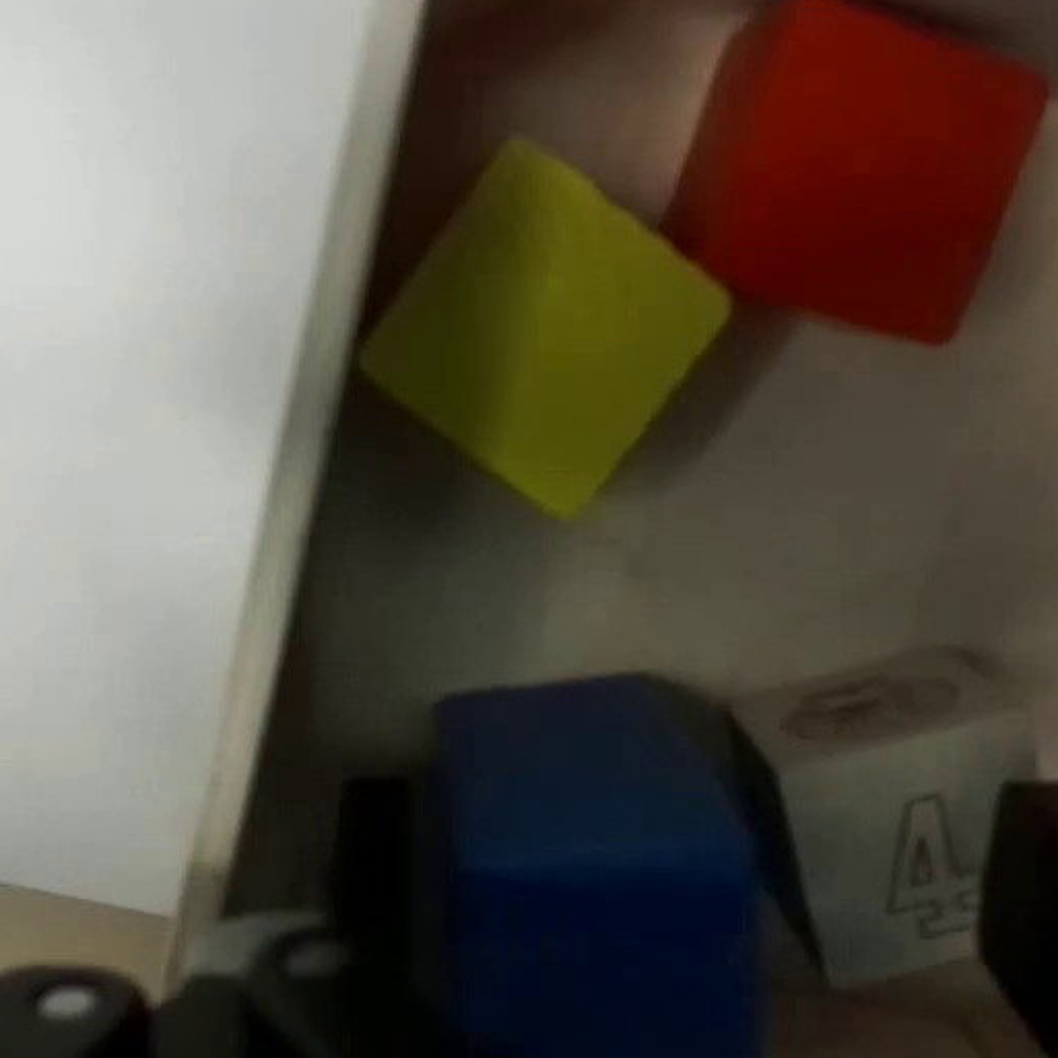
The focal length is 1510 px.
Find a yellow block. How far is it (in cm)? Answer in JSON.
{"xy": [551, 331], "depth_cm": 16.2}
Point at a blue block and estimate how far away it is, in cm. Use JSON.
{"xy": [605, 912], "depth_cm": 15.3}
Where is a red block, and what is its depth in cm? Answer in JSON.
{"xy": [894, 172], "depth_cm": 15.9}
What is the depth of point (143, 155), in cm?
18.7
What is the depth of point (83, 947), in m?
0.20
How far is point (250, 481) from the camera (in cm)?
19.9
